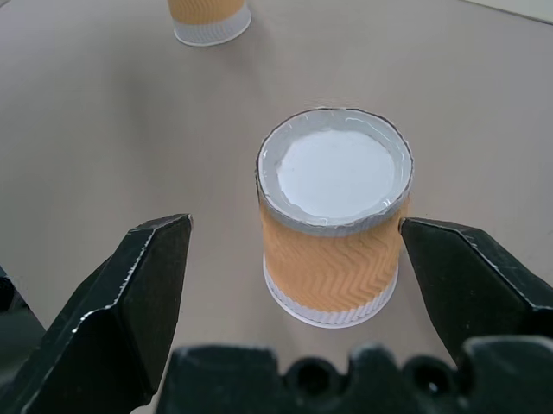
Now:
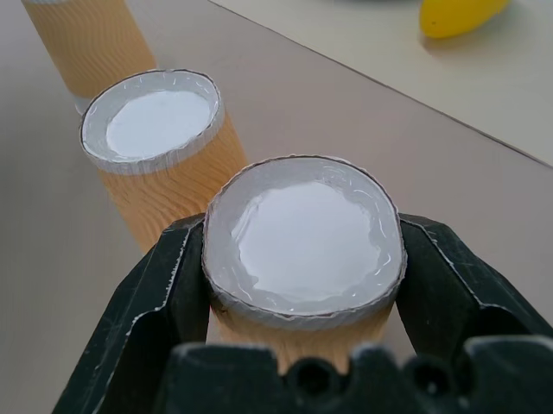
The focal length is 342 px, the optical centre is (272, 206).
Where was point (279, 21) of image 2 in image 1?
out of view
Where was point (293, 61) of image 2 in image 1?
out of view
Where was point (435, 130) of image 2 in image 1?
[471, 25]
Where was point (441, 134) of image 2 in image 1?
[478, 27]
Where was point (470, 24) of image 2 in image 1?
out of view
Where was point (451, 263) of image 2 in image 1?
on the gripper
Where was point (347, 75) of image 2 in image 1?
out of view
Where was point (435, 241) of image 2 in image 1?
on the gripper
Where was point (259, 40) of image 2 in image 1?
out of view
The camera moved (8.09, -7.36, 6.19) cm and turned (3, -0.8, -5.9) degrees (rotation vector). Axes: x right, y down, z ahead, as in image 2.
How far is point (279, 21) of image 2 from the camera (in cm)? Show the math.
Same point in image 1: out of view, so can't triangulate
Depth ~ 34.7 cm
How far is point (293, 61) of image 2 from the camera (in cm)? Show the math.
Same point in image 1: out of view, so can't triangulate
Depth ~ 31.5 cm
